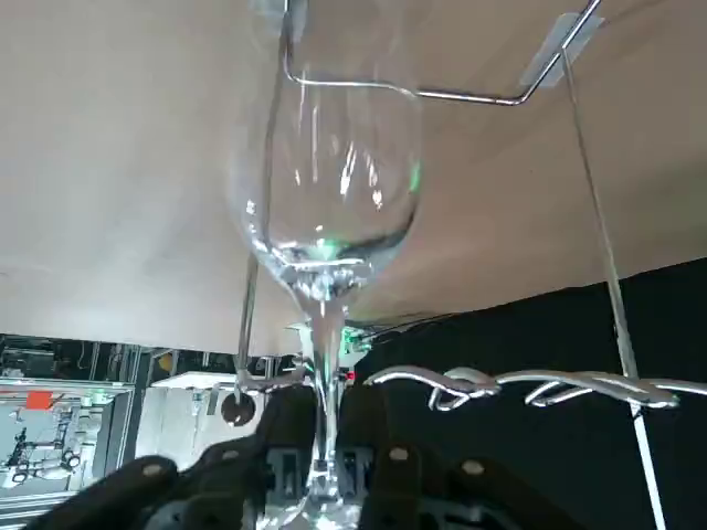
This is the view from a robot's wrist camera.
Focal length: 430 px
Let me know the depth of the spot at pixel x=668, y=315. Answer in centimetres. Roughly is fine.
86 cm.

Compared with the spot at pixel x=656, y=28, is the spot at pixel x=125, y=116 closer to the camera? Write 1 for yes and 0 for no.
0

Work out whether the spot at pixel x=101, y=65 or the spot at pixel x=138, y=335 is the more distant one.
The spot at pixel x=138, y=335.

